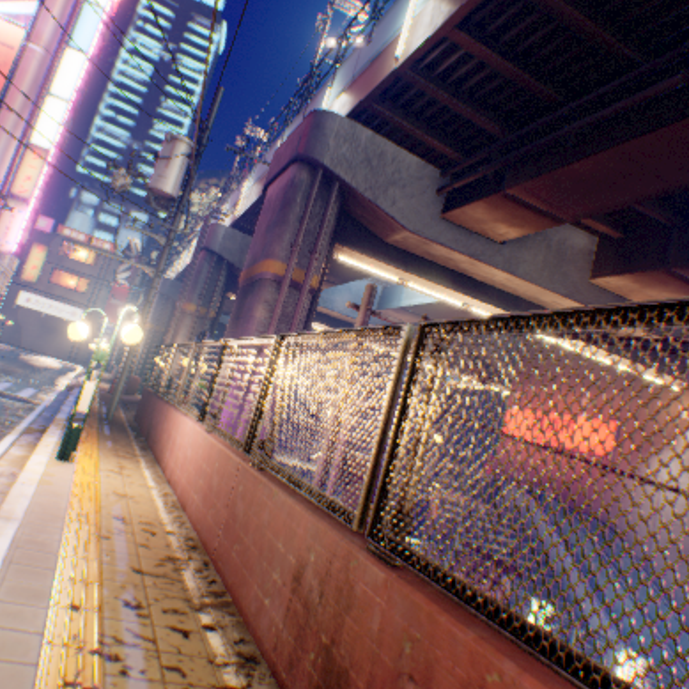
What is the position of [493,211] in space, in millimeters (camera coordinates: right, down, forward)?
(3747, -3473, 14778)

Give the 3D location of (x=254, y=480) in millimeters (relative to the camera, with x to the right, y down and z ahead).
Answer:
(-820, 1180, 5018)

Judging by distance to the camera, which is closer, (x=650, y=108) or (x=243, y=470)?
(x=243, y=470)

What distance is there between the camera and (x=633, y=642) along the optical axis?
63.4ft

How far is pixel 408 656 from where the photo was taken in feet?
8.33

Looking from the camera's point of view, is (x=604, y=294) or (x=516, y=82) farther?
(x=604, y=294)

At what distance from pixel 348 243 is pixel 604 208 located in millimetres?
6506

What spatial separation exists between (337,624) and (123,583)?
2082 mm

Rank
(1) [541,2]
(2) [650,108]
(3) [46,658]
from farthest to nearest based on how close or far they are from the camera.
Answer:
(2) [650,108]
(1) [541,2]
(3) [46,658]

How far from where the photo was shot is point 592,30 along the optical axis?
982cm

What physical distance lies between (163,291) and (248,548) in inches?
1788

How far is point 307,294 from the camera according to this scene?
1447 centimetres

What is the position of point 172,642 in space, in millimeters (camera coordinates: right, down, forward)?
(-1119, 1889, 3674)

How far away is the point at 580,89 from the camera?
11.8 metres

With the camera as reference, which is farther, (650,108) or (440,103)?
(440,103)

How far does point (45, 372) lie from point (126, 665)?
28.9 metres

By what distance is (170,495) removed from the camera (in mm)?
7757

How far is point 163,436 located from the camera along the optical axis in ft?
33.9

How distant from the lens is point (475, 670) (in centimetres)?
219

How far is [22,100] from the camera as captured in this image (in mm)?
31111

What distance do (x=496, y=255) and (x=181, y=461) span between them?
11527mm

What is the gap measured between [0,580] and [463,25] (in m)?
11.6

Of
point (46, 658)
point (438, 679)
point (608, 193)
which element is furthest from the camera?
point (608, 193)
